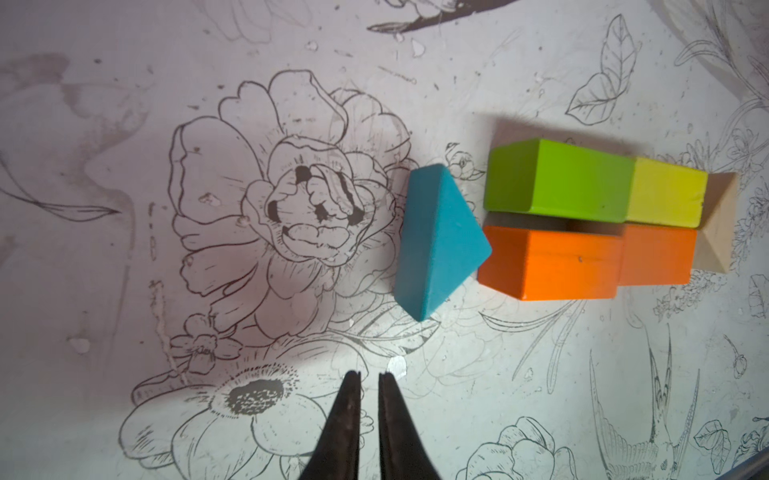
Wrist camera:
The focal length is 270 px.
The side-to-side move that centers the gripper on the yellow brick at pixel x=669, y=187 is 15.3 cm right.
The left/right displacement of the green brick at pixel x=546, y=177 relative to the tool tip is 7.4 cm right.
Viewed through the wrist-mounted camera, the yellow brick at pixel x=669, y=187 is displaced vertically from the gripper's boresight by 4.6 cm up.
In the gripper's frame, the green brick at pixel x=546, y=177 sits relative to its pointing line, up or down, at 5.7 cm up.
Only counting the approach direction, the green brick at pixel x=546, y=177 is forward of the fingertip plane by 5.0 cm.
